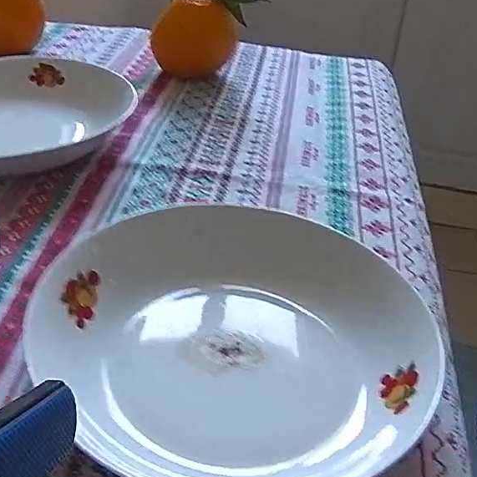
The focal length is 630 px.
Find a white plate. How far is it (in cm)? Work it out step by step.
Pixel: (236, 354)
Edges: (24, 326), (441, 386)
Size in the image = sqrt((441 - 24)**2 + (386 - 326)**2) = 421 px
True size ~ 17.6 cm
Distance = focal length * true size / size in the image = 630 * 17.6 / 421 = 26.3 cm
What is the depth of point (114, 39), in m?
0.625
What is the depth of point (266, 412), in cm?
26.3
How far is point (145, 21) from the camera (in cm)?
121.2
